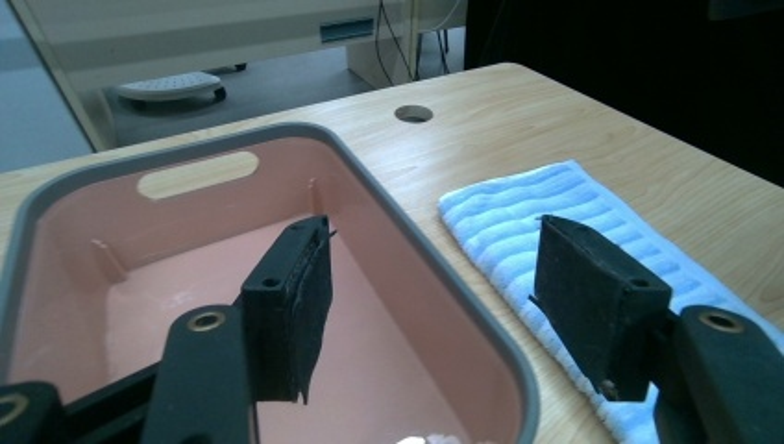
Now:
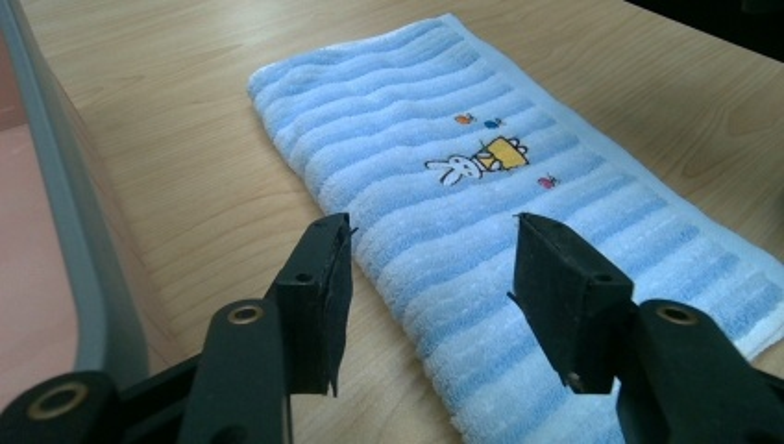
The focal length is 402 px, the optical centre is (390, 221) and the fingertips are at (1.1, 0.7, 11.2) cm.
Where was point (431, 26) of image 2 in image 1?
[561, 170]
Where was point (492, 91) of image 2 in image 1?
[611, 222]
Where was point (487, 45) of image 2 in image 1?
[600, 185]
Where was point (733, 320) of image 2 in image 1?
out of view
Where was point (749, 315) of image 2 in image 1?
out of view
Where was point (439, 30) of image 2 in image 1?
[566, 173]
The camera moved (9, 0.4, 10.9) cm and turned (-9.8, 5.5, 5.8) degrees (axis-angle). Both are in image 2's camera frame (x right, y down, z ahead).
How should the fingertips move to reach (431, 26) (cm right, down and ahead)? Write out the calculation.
In image 1: (561, 170)
Lens distortion: small
Without the rotation = (561, 170) rotated by (9.8, -5.5, -5.8) degrees = (513, 86)
Parallax in x = 513 - 431 = 82 px
Pixels from centre = 513 - 390 = 123 px
Depth = (focal length * move right - pixels from centre * move ahead) / parallax = (402 * 9 - 123 * 10.9) / 82 = (3618 - 1340.7) / 82 = 2277.3 / 82 = 27.8 cm
Right of the camera = (x - centre x) * depth / focal length = (431 - 390) * 27.8 / 402 = 2.8 cm
Down from the camera = (y - centre y) * depth / focal length = (26 - 221) * 27.8 / 402 = -13.5 cm
Offset = (right, down, depth) - fingertips = (2.8, -13.5, 27.8) - (1.1, 0.7, 11.2) = (1.7, -14.2, 16.6) cm
Would closing now pinch that exact spot? no
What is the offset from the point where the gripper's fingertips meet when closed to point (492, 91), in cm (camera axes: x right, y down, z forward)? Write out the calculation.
In image 1: (611, 222)
Lens distortion: small
Without the rotation = (611, 222) rotated by (9.8, -5.5, -5.8) degrees = (562, 134)
Parallax in x = 562 - 492 = 70 px
Pixels from centre = 562 - 390 = 172 px
Depth = (focal length * move right - pixels from centre * move ahead) / parallax = (402 * 9 - 172 * 10.9) / 70 = (3618 - 1874.8) / 70 = 1743.2 / 70 = 24.9 cm
Right of the camera = (x - centre x) * depth / focal length = (492 - 390) * 24.9 / 402 = 6.3 cm
Down from the camera = (y - centre y) * depth / focal length = (91 - 221) * 24.9 / 402 = -8.1 cm
Offset = (right, down, depth) - fingertips = (6.3, -8.1, 24.9) - (1.1, 0.7, 11.2) = (5.2, -8.8, 13.7) cm
Would closing now pinch that exact spot? no
